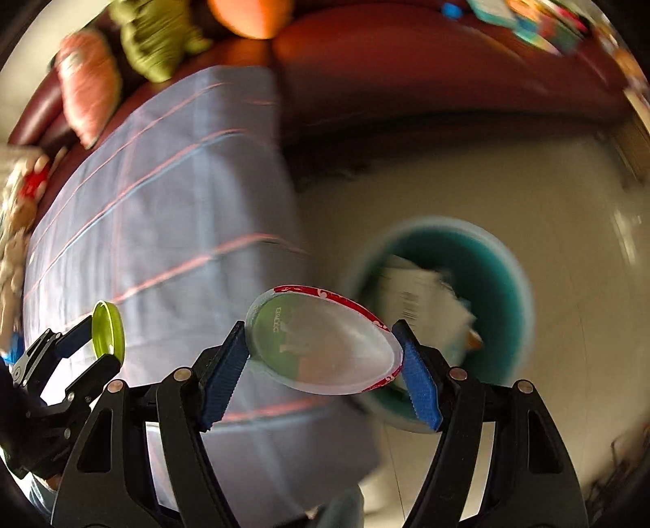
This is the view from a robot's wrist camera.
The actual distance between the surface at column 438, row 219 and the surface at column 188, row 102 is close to 41.7 centimetres.
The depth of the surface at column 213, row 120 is 27.5 centimetres.
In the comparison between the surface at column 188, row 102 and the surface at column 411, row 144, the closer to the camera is the surface at column 188, row 102.
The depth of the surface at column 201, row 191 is 24.0 centimetres.
